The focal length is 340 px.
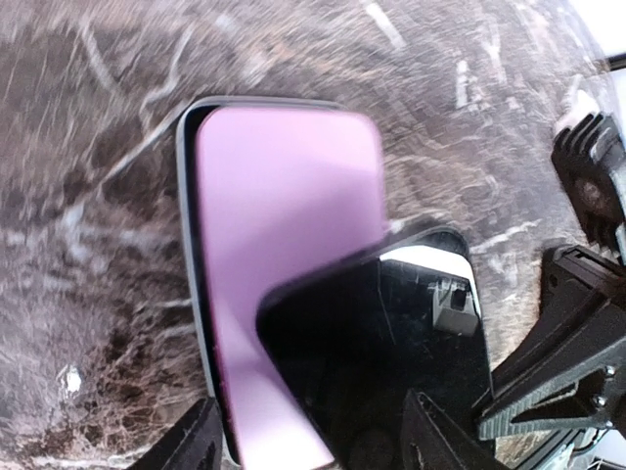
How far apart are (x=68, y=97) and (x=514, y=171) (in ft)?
0.88

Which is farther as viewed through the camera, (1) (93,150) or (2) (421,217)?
(2) (421,217)

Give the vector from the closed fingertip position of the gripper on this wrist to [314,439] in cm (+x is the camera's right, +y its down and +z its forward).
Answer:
(0.1, 2.6, 2.5)

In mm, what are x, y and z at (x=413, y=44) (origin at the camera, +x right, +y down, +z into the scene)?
(63, -111, 167)

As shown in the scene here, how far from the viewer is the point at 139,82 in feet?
0.35

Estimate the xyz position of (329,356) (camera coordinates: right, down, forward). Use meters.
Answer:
(0.008, 0.040, 0.107)

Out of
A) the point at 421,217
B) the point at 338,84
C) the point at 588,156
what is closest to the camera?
the point at 588,156

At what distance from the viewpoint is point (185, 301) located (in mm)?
115

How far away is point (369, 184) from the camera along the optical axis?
0.416 ft

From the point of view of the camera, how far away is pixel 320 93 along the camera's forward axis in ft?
0.46

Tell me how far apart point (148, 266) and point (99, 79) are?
7.2cm

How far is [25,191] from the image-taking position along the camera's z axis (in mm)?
88

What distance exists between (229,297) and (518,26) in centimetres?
35.4

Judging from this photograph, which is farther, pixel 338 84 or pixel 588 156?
pixel 338 84

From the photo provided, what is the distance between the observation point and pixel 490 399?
0.12 meters

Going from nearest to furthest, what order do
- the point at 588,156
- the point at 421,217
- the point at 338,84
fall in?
the point at 588,156
the point at 338,84
the point at 421,217

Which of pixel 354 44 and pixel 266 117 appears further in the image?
pixel 354 44

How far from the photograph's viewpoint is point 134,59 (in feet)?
0.34

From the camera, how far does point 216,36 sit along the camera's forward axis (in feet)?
0.39

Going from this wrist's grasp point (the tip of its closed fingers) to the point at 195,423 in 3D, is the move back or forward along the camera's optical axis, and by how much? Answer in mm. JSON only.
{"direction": "back", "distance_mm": 19}

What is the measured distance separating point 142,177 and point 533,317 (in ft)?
0.95

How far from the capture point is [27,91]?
3.37 inches

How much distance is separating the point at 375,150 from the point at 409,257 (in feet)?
0.15

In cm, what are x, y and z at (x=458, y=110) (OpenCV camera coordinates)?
(9.5, -7.8, 18.2)

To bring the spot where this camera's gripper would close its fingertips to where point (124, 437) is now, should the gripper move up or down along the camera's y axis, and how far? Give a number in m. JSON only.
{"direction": "down", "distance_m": 0.024}

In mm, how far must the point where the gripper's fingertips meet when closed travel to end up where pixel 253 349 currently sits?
29

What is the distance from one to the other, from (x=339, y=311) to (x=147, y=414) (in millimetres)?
84
